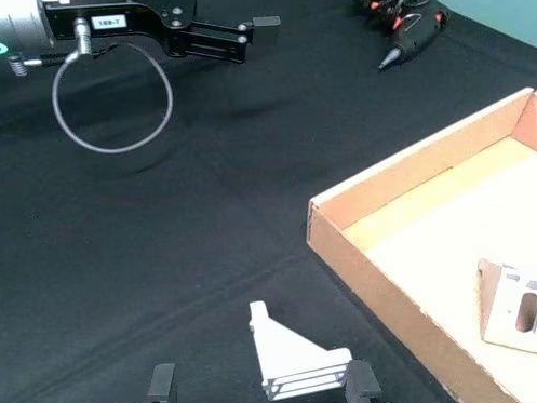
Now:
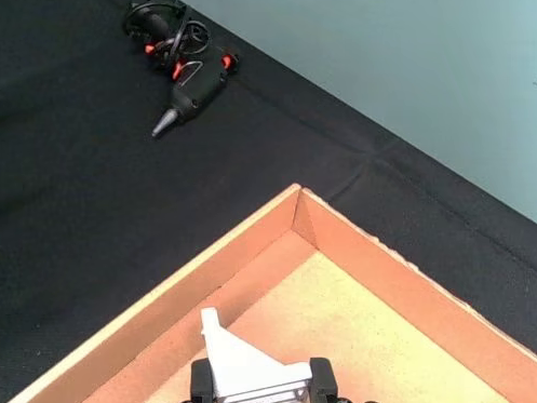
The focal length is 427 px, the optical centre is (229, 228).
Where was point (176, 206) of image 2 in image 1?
[403, 116]
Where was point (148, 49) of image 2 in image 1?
[374, 5]
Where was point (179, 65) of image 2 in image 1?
[399, 18]
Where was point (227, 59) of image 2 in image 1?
[439, 17]
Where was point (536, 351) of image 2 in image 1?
out of view
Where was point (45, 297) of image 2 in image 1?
[309, 163]
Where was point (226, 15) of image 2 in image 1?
hidden
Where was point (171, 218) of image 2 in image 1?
[400, 124]
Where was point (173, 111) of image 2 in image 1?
[398, 50]
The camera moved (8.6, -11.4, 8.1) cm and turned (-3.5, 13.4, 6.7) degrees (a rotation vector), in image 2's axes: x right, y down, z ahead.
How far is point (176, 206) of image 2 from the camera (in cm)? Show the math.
In image 1: (403, 116)
Lens distortion: small
Without the rotation = (403, 116) rotated by (3.5, -13.4, -6.7) degrees = (282, 82)
Shift in y = 82 - 206 = -124 px
Pixels from centre = 82 - 228 = -146 px
Depth = (focal length * move down - pixels from centre * move ahead) / shift = (427 * (-11.4) - (-146) * 8.1) / (-124) = (-4867.8 - (-1182.6)) / (-124) = -3685.2 / (-124) = 29.7 cm
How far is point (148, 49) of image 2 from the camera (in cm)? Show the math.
In image 1: (374, 5)
Lens distortion: small
Without the rotation = (374, 5) rotated by (3.5, -13.4, -6.7) degrees = (245, -28)
Shift in x = 245 - 148 = 97 px
Pixels from centre = 245 - 229 = 16 px
Depth = (focal length * move right - pixels from centre * move ahead) / shift = (427 * 8.6 - 16 * 8.1) / 97 = (3672.2 - 129.6) / 97 = 3542.6 / 97 = 36.5 cm
